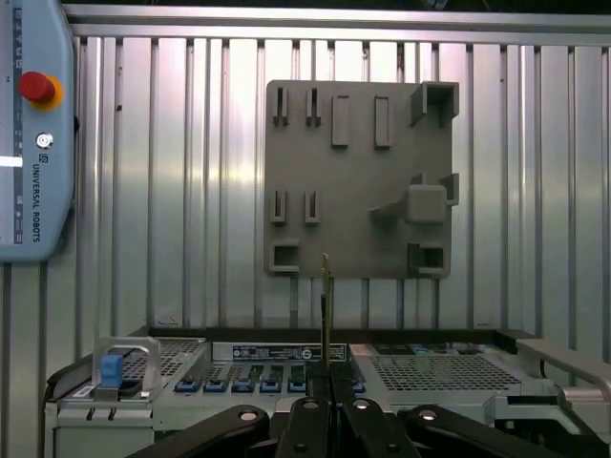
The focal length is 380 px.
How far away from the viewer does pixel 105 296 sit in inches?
16.42

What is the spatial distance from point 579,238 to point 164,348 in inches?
18.52

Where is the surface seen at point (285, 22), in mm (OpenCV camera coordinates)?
(-21, -243, 430)

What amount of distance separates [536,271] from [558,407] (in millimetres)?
197

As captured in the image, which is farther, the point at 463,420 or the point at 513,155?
the point at 513,155

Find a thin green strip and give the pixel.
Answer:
(326, 296)

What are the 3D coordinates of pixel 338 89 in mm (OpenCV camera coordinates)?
(38, -161, 418)

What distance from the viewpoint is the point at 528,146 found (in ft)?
1.414

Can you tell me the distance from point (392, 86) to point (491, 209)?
0.584ft

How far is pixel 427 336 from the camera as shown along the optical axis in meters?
0.405

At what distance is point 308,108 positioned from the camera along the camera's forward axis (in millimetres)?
395

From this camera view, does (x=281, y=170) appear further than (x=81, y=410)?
Yes

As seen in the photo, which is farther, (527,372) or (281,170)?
(281,170)

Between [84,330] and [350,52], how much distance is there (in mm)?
432

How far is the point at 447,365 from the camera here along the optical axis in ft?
1.100

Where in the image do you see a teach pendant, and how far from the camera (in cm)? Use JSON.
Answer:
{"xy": [33, 133], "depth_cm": 38.4}

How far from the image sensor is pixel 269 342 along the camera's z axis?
1.325ft

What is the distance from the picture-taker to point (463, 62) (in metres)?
0.430

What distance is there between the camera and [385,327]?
422mm
